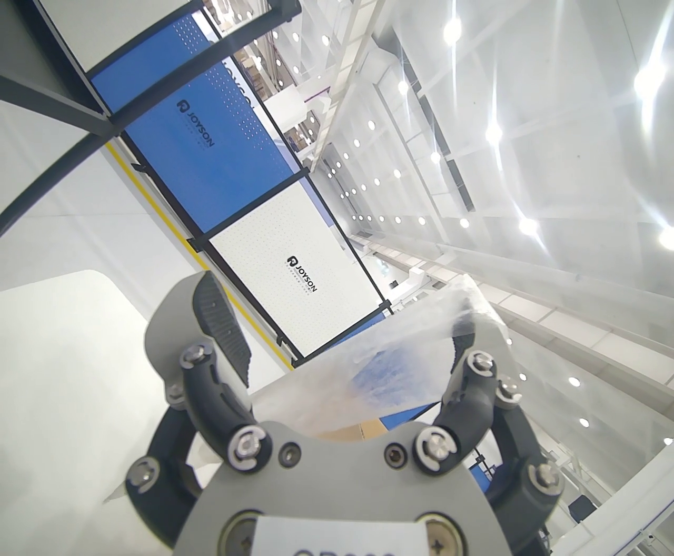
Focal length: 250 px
> Does the point at (x=500, y=274) fall at a range of less than 20 metres from the camera?
yes
> whats closer to the camera the point at (x=370, y=212) or the point at (x=563, y=68)
point at (x=563, y=68)
> I'd like the distance from the camera to the point at (x=328, y=250). Report lengths in metres.
2.34
> How far apart, point to point, are the point at (x=328, y=250) and the point at (x=500, y=274) (metres)?
9.92
> depth from camera for the point at (x=481, y=254)
Report lengths in metres.
10.26
